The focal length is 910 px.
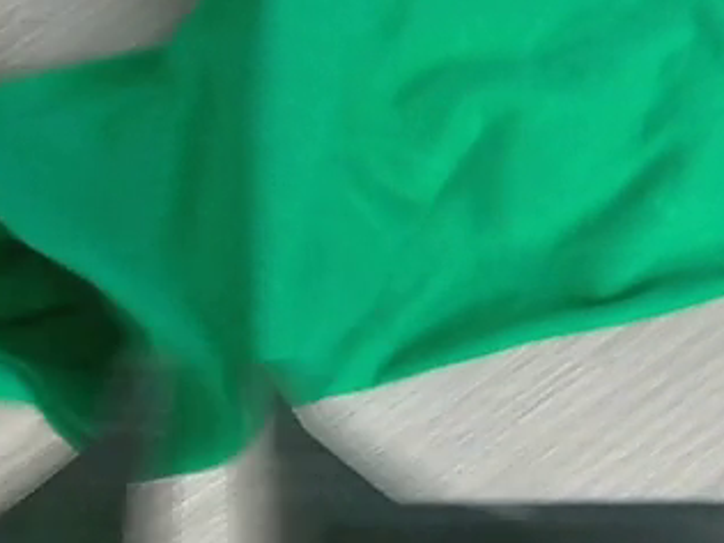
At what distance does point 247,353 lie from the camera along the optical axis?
318mm

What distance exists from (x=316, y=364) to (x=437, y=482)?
0.081m

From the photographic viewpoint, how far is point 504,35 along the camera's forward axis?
1.111 feet

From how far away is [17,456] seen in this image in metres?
0.323

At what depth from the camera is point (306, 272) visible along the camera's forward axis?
327 mm

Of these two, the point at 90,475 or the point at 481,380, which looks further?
the point at 481,380

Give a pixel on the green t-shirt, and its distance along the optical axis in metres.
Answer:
(527,93), 0.343 metres

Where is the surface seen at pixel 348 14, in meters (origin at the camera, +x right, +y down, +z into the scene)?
(-0.005, -0.090, 0.317)

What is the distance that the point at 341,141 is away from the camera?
12.82 inches

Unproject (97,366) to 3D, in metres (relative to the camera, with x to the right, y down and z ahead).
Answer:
(-0.093, 0.033, 0.307)

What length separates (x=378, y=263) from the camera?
1.122 feet

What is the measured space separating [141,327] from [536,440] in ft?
0.594

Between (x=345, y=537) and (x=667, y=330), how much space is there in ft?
1.165

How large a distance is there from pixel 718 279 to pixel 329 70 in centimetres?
17.5

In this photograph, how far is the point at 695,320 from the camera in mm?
406

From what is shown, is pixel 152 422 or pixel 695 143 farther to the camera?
pixel 695 143

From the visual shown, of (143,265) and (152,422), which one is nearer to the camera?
(152,422)

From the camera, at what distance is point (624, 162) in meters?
0.357
